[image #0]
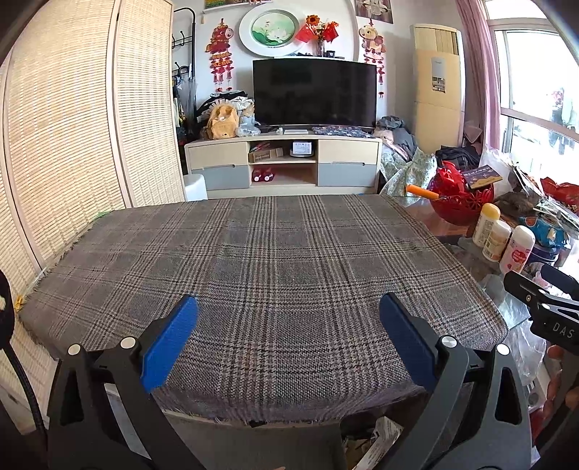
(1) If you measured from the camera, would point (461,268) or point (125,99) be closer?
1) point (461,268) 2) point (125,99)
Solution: 1) point (461,268)
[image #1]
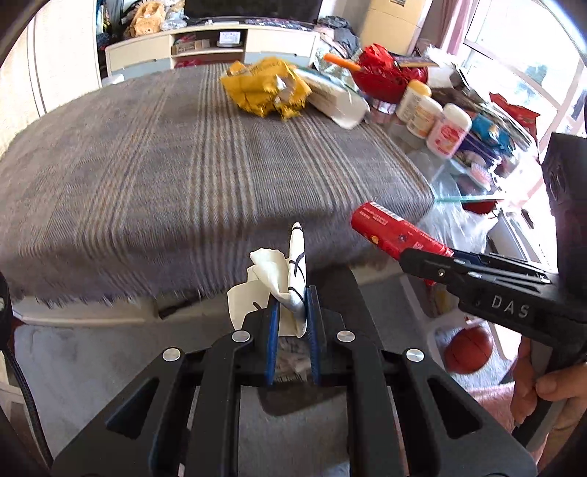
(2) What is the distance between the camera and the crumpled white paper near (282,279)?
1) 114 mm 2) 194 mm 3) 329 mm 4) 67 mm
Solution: 1) 114 mm
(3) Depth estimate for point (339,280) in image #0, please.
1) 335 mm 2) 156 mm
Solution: 1) 335 mm
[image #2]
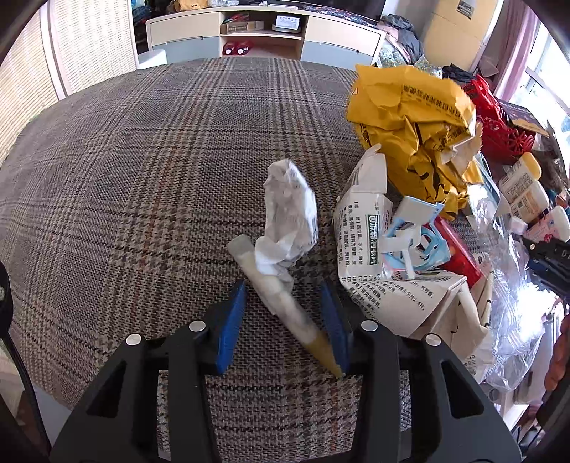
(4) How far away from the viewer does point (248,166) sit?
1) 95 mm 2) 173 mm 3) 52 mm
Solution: 2) 173 mm
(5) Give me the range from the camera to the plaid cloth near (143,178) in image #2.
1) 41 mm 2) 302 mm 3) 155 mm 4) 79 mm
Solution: 3) 155 mm
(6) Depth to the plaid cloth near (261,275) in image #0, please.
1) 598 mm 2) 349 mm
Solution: 2) 349 mm
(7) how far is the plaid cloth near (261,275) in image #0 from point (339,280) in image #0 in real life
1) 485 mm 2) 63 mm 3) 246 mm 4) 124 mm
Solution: 4) 124 mm
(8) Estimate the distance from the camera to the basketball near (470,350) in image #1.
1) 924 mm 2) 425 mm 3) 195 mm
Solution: 2) 425 mm
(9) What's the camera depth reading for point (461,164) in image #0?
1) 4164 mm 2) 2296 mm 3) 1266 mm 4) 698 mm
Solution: 3) 1266 mm
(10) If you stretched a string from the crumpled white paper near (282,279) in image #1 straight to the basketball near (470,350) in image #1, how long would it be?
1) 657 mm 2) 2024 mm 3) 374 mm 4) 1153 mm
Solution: 1) 657 mm
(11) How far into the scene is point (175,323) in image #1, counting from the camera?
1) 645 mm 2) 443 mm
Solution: 2) 443 mm
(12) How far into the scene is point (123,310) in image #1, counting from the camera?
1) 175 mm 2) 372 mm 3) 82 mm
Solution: 2) 372 mm
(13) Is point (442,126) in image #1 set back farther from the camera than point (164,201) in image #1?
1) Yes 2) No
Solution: 1) Yes
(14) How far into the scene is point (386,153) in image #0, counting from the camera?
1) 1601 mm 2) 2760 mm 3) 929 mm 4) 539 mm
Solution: 1) 1601 mm
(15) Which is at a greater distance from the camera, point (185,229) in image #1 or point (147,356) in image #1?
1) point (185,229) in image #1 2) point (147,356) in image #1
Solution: 2) point (147,356) in image #1
